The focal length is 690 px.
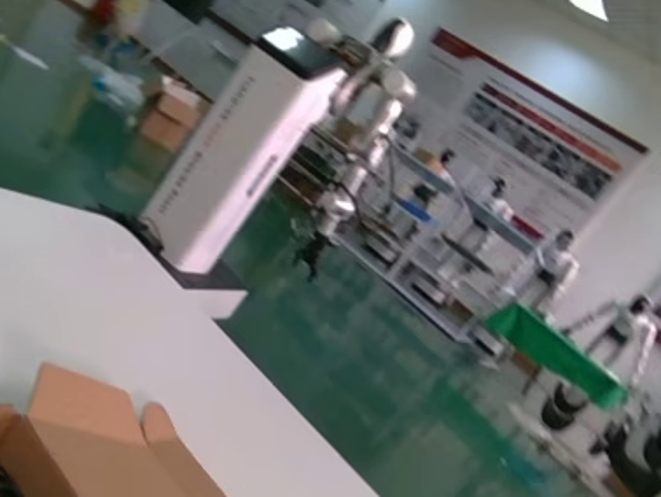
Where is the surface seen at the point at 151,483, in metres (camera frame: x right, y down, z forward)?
(-0.144, 0.189, 0.526)

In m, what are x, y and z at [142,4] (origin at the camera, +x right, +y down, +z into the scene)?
(-1.403, -1.808, 5.182)

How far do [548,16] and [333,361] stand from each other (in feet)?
10.690

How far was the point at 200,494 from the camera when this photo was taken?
57.5cm

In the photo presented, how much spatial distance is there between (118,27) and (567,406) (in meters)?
4.678

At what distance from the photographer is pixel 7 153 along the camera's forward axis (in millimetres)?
3110

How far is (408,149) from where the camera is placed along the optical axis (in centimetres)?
522.1

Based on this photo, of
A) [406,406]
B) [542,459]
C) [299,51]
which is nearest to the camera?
[299,51]

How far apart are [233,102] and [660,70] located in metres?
3.675

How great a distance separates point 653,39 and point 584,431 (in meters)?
3.858

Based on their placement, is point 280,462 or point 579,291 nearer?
point 280,462

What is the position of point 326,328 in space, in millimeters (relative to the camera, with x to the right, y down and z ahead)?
(-26, 421, 3598)

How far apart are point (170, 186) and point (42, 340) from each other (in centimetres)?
167.6

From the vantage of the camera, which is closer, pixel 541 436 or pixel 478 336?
pixel 541 436

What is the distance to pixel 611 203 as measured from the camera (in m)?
4.709

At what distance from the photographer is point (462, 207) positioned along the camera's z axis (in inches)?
196.05

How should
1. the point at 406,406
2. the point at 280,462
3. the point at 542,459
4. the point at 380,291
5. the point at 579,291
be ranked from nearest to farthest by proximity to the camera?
the point at 280,462
the point at 406,406
the point at 542,459
the point at 579,291
the point at 380,291

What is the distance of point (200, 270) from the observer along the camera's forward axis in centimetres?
231.5

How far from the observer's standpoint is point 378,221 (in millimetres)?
5103

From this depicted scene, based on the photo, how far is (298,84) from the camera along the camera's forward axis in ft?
7.072

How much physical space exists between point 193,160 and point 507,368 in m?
3.052

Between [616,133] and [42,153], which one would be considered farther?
[616,133]

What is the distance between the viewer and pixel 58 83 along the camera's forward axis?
176.75 inches
